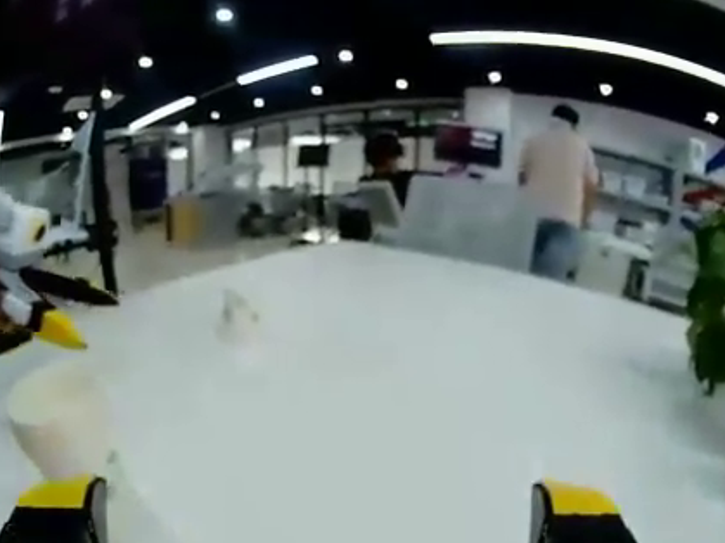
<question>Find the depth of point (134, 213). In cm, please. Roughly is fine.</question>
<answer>approximately 536 cm</answer>
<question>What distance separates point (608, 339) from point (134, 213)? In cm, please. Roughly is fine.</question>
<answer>approximately 656 cm</answer>
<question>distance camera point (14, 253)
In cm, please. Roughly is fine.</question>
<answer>approximately 24 cm</answer>
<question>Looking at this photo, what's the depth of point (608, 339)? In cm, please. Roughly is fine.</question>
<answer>approximately 57 cm</answer>
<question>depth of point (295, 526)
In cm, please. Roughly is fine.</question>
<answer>approximately 20 cm</answer>
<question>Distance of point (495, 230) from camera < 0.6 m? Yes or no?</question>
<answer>no</answer>
